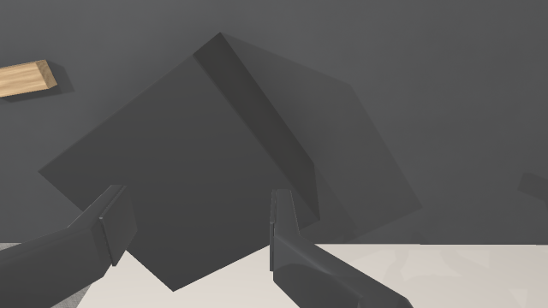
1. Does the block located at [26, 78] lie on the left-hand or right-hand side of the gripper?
Left.
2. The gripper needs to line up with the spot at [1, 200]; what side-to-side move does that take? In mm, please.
Left 258 mm.
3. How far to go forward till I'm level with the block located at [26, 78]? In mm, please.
About 178 mm.
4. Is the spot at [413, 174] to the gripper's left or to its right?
Right.
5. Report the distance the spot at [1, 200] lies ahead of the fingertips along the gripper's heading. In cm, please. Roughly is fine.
About 19 cm.
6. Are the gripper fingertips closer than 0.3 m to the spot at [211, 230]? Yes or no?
Yes.
